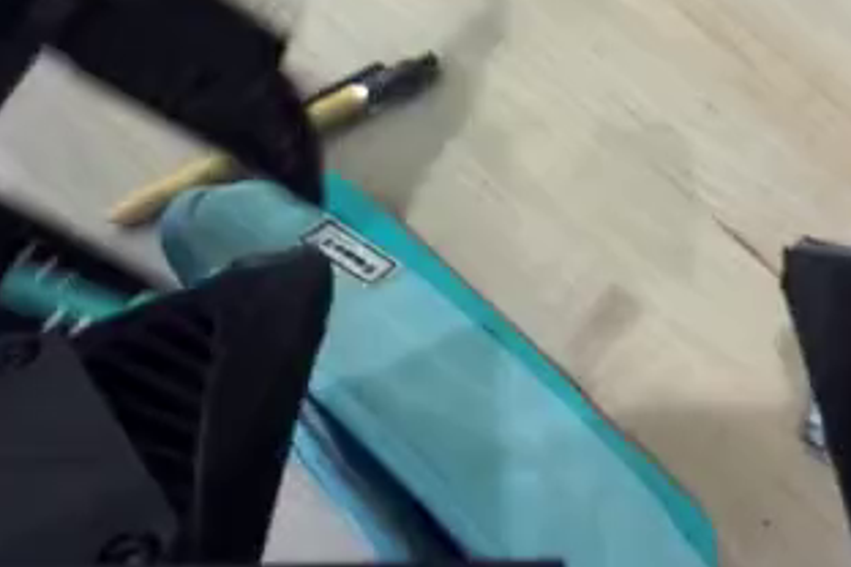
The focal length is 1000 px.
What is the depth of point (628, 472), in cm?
32.2
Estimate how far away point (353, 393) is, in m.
0.29
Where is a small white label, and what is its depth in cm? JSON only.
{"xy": [358, 257], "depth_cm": 34.7}
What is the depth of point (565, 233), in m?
0.40
